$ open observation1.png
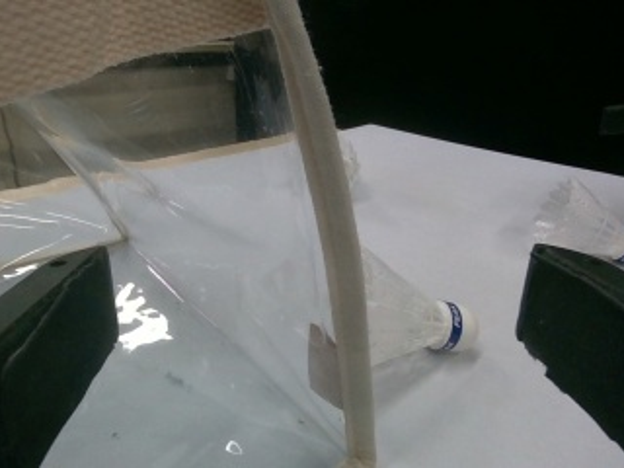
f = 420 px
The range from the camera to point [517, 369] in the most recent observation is 22.7 cm.
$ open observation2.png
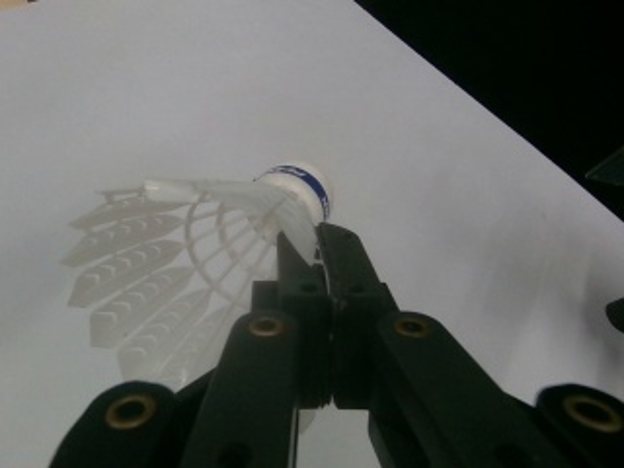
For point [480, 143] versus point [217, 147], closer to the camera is point [217, 147].
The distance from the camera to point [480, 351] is 29.1 cm.
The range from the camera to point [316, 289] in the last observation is 8.6 cm.
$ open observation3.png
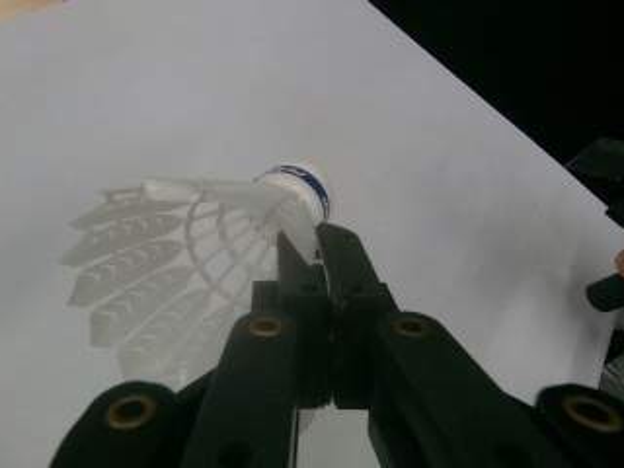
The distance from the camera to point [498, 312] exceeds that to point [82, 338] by 12.9 cm.
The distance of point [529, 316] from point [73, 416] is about 32.8 cm.
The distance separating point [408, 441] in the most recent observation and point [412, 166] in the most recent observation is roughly 33.1 cm.
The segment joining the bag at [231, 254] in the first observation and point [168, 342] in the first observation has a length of 10.4 cm.
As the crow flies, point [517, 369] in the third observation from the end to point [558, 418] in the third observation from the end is 3.1 cm.
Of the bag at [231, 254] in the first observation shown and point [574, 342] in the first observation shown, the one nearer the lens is point [574, 342] in the first observation shown.
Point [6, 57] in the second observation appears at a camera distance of 24.4 cm.
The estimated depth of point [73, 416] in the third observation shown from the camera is 19.4 cm.
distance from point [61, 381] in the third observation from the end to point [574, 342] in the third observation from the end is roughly 9.0 cm
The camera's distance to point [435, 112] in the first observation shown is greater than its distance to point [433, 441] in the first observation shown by 82.6 cm.
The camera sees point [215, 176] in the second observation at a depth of 26.7 cm.
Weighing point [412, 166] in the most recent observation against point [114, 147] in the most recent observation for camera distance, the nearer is point [114, 147] in the most recent observation.
